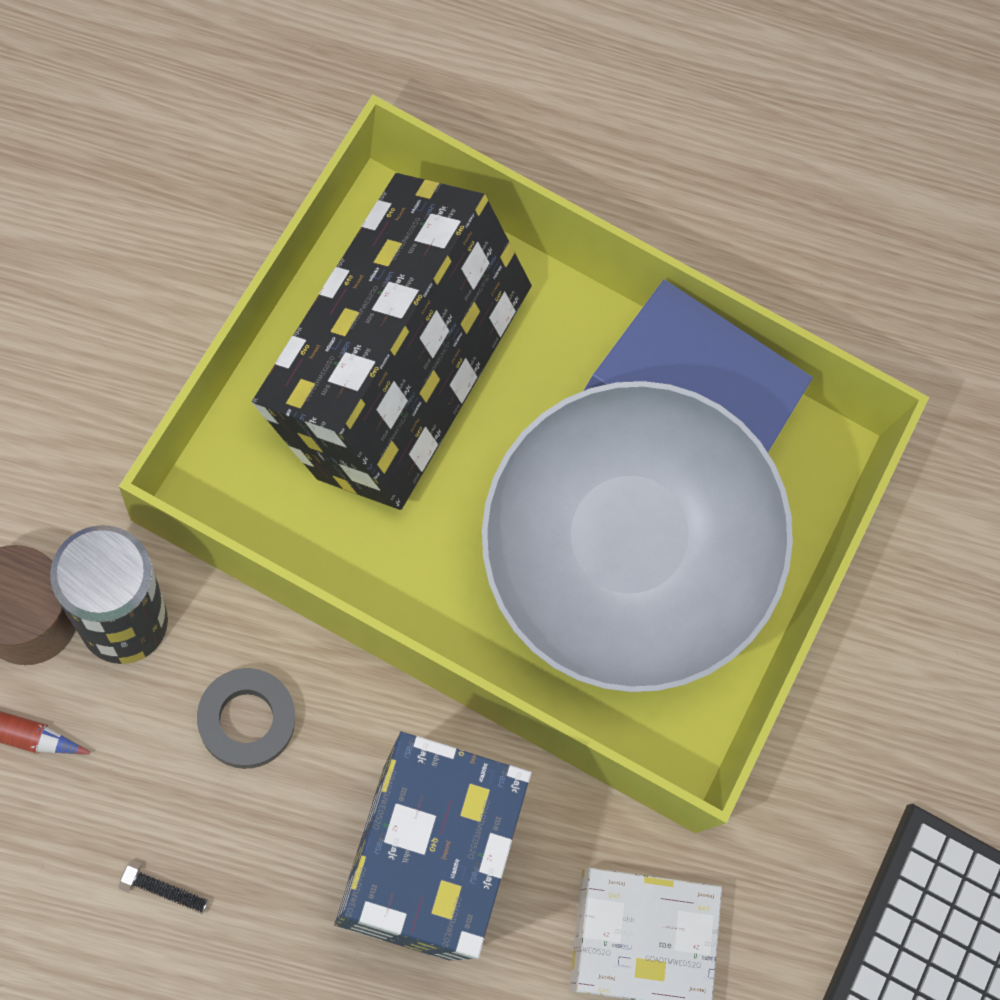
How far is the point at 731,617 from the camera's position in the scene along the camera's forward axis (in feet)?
3.139

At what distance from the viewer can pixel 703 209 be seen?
1126 mm

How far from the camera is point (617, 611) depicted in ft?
3.218

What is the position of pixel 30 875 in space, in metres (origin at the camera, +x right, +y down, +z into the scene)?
(-0.273, 0.219, 0.950)

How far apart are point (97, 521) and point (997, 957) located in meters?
0.614

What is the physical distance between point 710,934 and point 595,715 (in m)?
0.148

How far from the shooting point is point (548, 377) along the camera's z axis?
3.522ft

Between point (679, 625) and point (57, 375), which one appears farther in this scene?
point (57, 375)

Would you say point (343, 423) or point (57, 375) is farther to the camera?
point (57, 375)

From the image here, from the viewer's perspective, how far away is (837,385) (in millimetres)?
1059

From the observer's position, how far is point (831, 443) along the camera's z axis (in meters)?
1.086

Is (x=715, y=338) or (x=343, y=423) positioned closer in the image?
(x=343, y=423)

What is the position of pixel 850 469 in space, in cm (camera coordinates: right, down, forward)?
(23.3, -2.0, 108.2)

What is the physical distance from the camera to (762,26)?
1.172 meters

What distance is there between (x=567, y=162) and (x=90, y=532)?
441 millimetres

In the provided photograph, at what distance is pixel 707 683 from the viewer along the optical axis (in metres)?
1.030

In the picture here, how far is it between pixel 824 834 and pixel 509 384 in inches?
13.74
